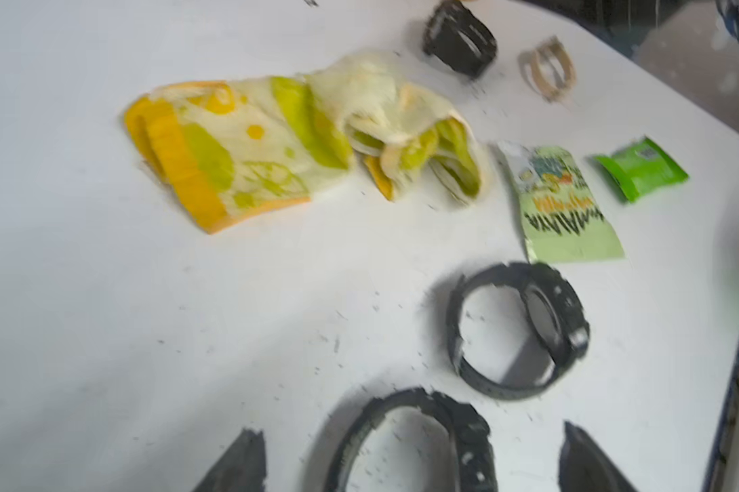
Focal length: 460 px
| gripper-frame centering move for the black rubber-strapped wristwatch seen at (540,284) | right 7.8cm, then down 8.2cm |
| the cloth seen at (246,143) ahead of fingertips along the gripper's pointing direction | 23.6cm |
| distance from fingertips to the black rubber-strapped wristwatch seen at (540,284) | 19.3cm |
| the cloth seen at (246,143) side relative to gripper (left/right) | left |
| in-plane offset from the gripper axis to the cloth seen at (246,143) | left 11.3cm, then down 2.9cm |
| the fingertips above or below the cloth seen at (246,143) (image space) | below |
